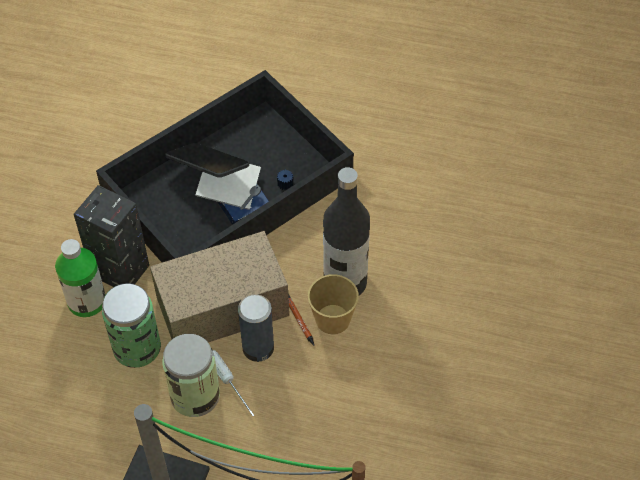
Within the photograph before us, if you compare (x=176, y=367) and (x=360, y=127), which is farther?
(x=360, y=127)

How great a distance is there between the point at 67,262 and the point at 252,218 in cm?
32.8

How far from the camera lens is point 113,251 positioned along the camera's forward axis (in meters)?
2.001

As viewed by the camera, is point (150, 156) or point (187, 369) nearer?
point (187, 369)

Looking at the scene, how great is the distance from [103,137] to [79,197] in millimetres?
144

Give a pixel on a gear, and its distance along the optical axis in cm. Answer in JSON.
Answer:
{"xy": [285, 179], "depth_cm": 221.2}

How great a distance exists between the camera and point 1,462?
192.6cm

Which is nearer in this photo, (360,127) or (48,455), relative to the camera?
(48,455)

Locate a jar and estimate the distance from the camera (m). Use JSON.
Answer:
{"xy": [131, 325], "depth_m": 1.912}

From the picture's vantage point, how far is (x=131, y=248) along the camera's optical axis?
2041 mm

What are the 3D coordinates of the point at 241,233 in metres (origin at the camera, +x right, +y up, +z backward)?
(-0.136, 0.011, -2.111)

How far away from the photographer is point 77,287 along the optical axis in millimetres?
2000

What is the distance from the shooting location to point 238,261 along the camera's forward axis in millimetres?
2022

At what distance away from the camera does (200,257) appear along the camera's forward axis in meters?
2.027

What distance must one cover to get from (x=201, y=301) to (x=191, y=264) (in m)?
0.075

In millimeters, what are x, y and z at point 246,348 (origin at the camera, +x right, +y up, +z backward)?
(-121, -178, -1999)

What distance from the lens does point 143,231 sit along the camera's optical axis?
6.975 ft

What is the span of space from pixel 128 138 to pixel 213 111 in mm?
176

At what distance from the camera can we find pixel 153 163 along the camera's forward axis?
2.243 meters
